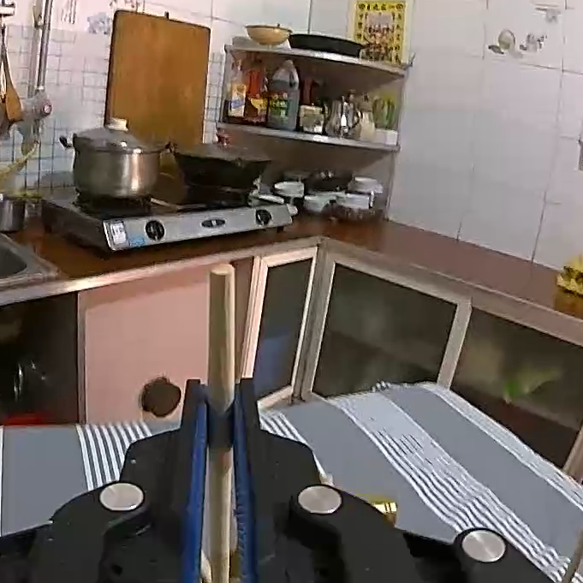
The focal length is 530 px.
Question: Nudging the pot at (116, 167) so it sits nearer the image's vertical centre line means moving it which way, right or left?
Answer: right

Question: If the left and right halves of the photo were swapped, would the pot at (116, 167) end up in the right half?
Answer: yes

